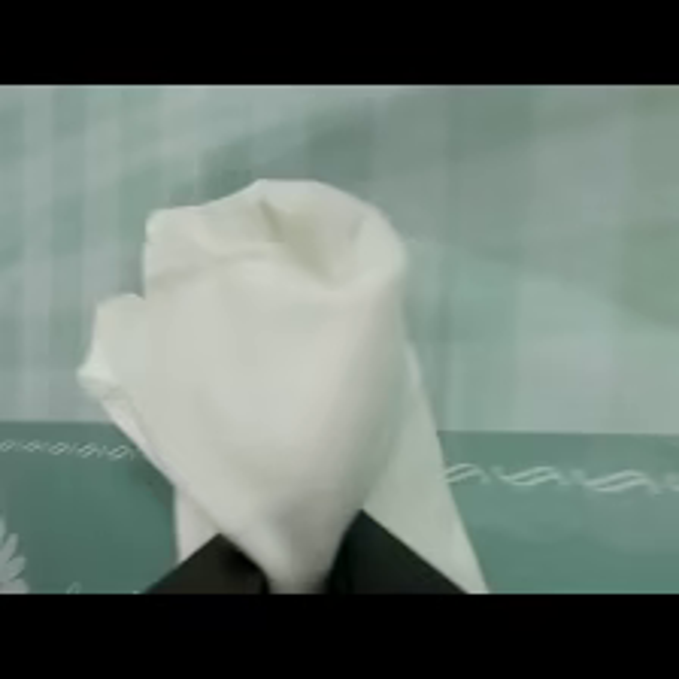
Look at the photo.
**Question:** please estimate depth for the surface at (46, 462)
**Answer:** About 0.488 meters

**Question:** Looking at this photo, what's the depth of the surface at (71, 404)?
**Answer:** About 0.480 meters

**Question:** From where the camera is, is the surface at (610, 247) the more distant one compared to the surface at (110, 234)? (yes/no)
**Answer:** No

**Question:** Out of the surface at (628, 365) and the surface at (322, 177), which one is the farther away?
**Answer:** The surface at (322, 177)

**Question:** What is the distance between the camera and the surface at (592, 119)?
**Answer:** About 0.272 meters

